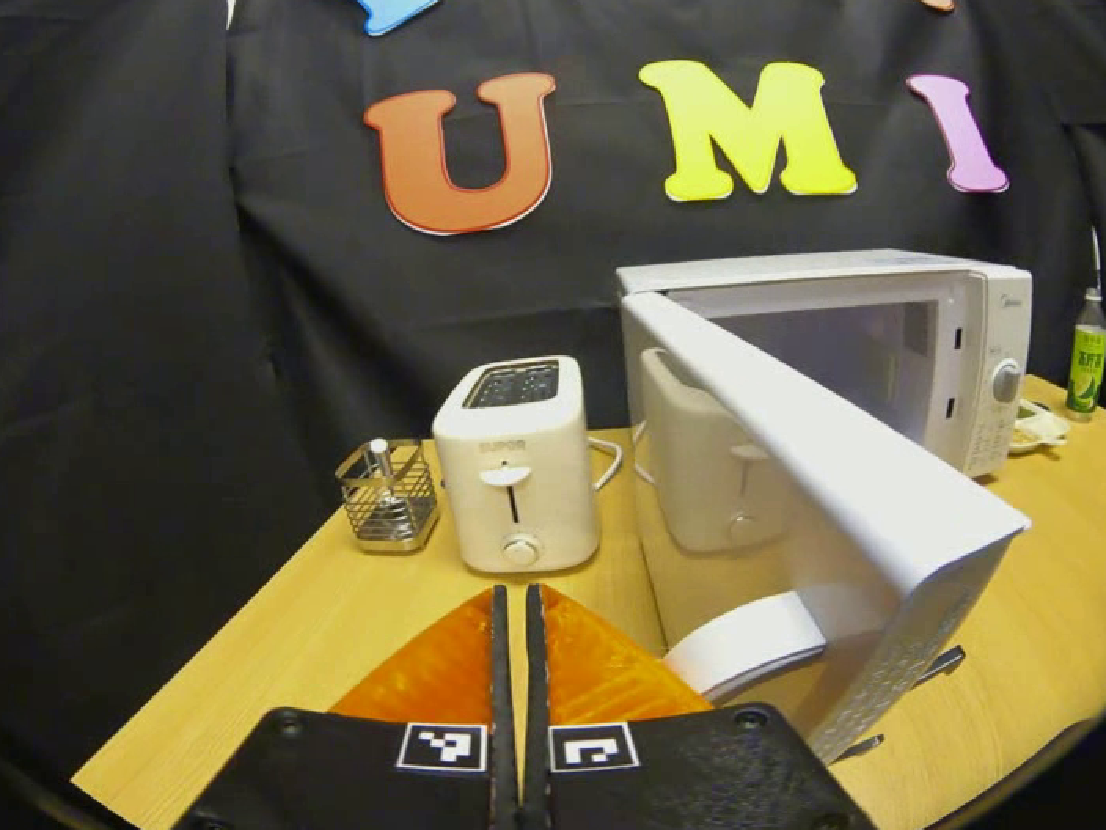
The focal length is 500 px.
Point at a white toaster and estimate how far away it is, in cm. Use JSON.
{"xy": [511, 414], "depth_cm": 37.4}
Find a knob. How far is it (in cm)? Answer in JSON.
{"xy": [517, 552], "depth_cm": 38.7}
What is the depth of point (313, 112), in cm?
68.2
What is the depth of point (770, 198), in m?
0.70
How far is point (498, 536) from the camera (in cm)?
38.9
